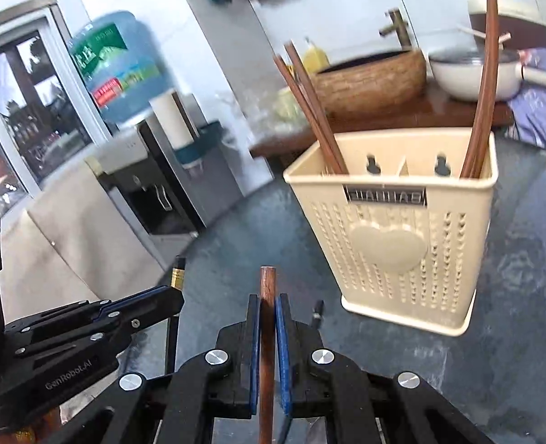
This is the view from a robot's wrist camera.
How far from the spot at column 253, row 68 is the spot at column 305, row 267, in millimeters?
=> 861 millimeters
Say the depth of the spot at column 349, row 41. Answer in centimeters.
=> 90.3 centimeters
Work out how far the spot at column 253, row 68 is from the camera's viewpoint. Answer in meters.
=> 0.928 meters
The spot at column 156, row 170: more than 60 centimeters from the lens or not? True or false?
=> True
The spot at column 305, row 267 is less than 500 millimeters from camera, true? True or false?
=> True
